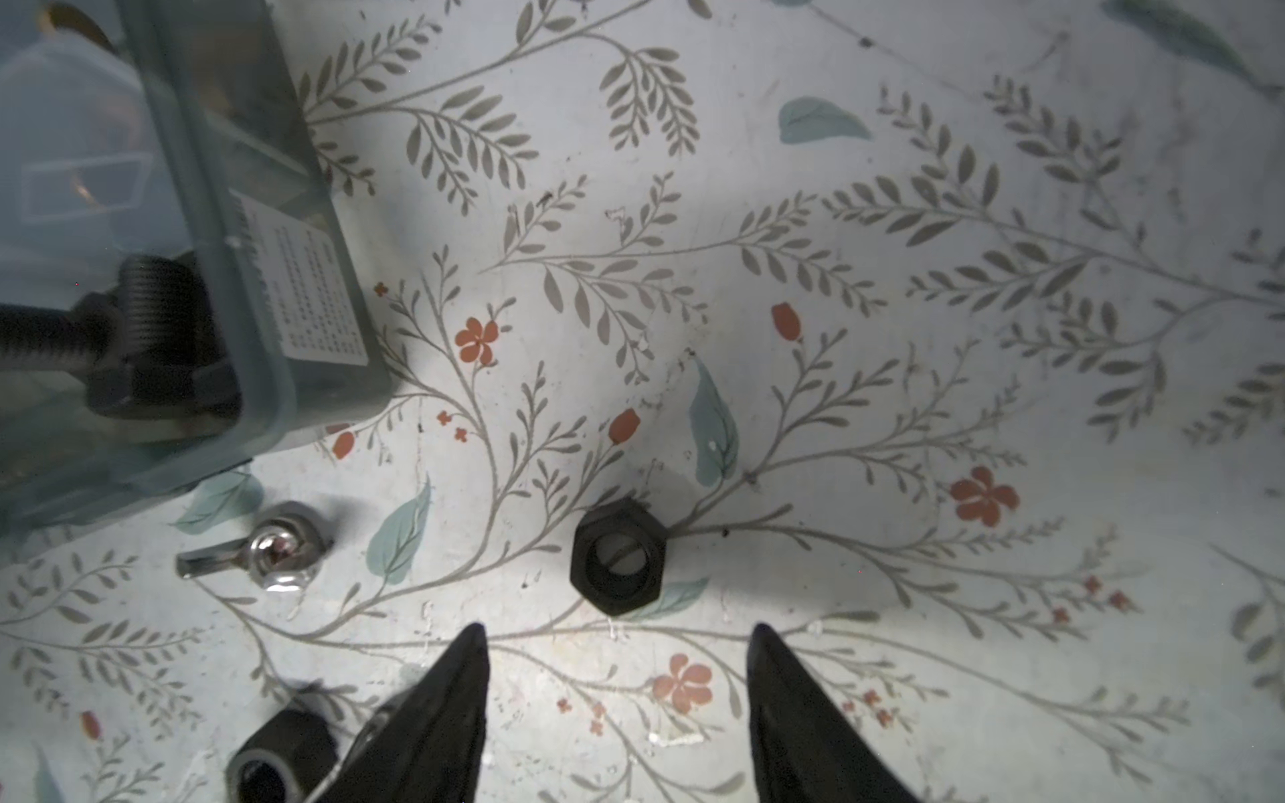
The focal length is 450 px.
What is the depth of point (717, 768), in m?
0.124
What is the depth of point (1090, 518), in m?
0.111
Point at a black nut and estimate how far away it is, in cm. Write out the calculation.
Position in the image: (622, 522)
Opposite edges: (572, 550), (663, 562)
Size in pixels = √((663 − 572)² + (562 − 550)²) = 92 px
Actual size ≈ 2.3 cm
Distance from the camera = focal length × actual size ÷ size in pixels = 450 × 2.3 ÷ 92 = 11.2 cm
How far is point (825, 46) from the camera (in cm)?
11.5
